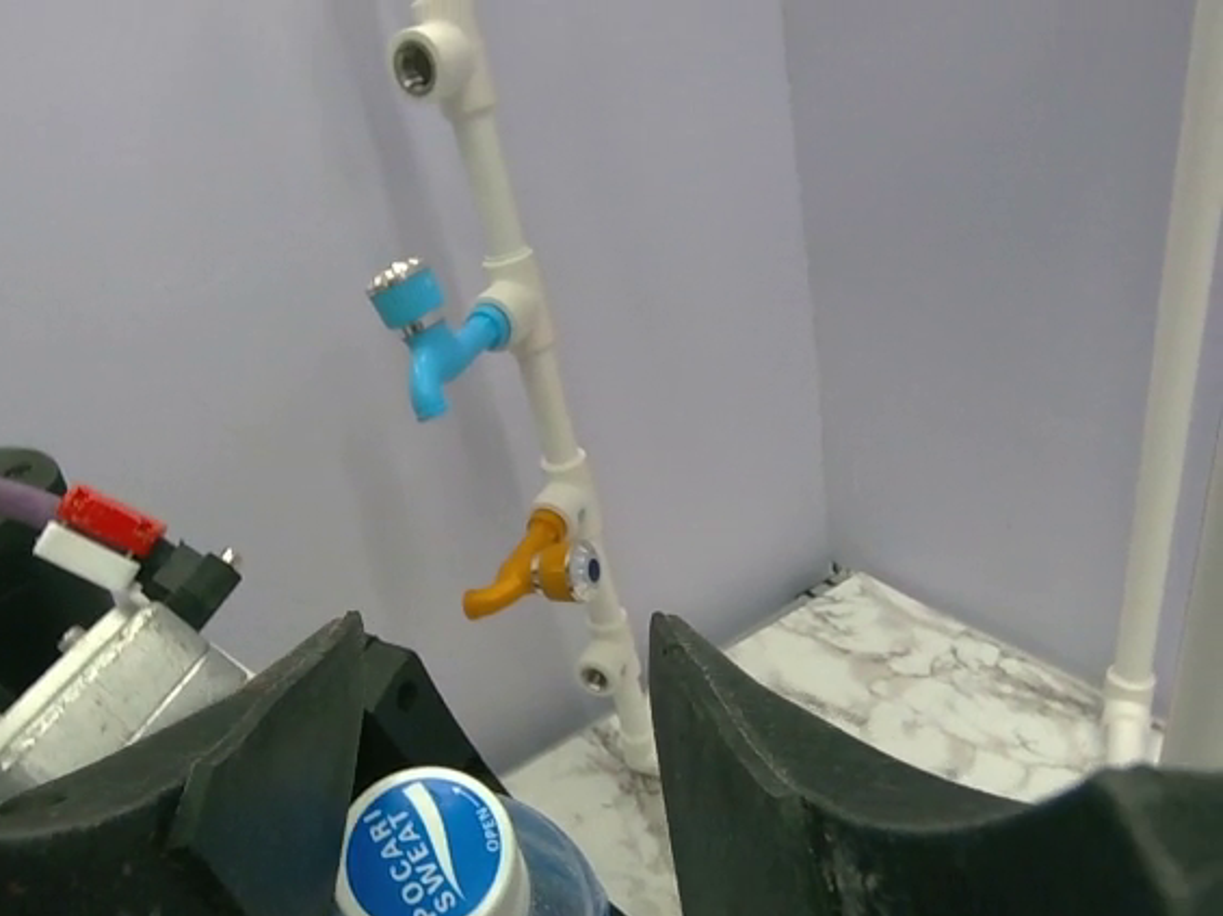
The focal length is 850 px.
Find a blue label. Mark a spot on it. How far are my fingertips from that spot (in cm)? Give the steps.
Where the fingertips would meet: at (503, 637), depth ≈ 14.9 cm
Blue label: at (427, 843), depth ≈ 13.0 cm
Forward = object depth - fingertip depth = 13.0 - 14.9 = -1.9 cm
Right of the fingertips ≈ -1.1 cm
Down from the fingertips ≈ 2.9 cm
Distance = √(forward² + right² + down²) = √((-1.9)² + (-1.1)² + 2.9²) = 3.6 cm
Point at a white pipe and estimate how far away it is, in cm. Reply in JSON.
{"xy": [1128, 687], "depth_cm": 68.0}
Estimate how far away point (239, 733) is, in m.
0.09
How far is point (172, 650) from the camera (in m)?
0.15
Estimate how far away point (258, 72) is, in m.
0.55
